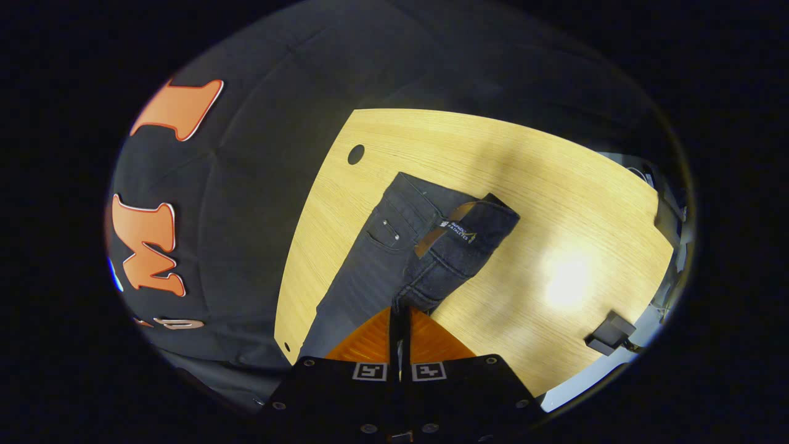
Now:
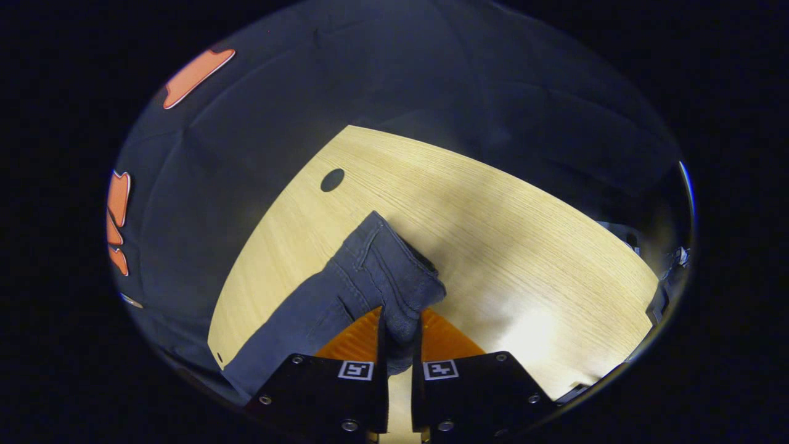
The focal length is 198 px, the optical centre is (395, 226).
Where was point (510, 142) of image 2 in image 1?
[499, 93]
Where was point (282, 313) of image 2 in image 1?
[342, 264]
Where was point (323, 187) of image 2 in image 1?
[350, 162]
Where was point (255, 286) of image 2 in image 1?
[314, 254]
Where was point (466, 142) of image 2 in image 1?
[461, 101]
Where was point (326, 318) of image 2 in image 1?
[377, 253]
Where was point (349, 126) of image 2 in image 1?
[354, 110]
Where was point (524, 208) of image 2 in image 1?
[502, 143]
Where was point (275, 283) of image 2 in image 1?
[331, 245]
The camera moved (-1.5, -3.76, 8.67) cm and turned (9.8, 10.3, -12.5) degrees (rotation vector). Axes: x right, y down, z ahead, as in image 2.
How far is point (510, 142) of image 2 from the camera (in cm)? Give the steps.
Same point in image 1: (499, 93)
Lens distortion: too large to triangulate
Depth by eye ≈ 50.3 cm
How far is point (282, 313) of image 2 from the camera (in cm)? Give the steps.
Same point in image 1: (342, 264)
Lens distortion: too large to triangulate
Depth by eye ≈ 23.8 cm
